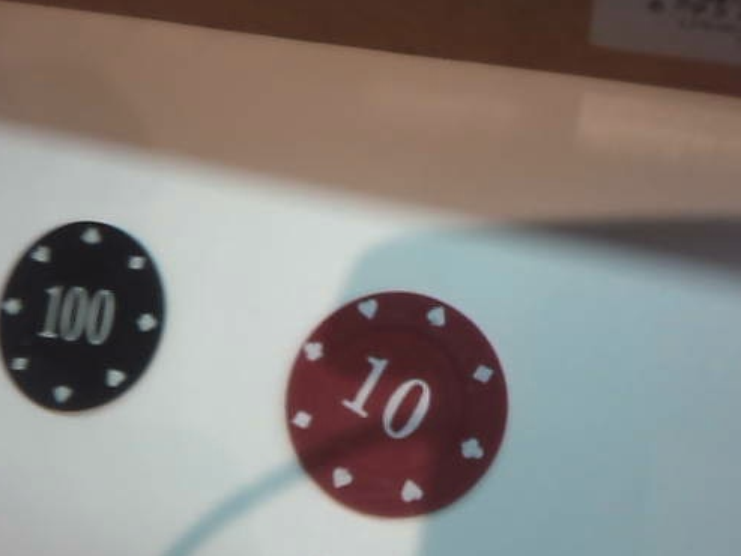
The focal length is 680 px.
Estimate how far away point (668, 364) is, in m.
0.10
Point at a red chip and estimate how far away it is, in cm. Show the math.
Position in the image: (399, 386)
Opposite edges: (397, 292), (397, 516)
Size in the image = 516 - 292 = 224 px
Actual size: about 3.8 cm
Depth = focal length * actual size / size in the image = 680 * 3.8 / 224 = 11.5 cm
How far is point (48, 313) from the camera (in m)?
0.14
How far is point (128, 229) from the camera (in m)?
0.14
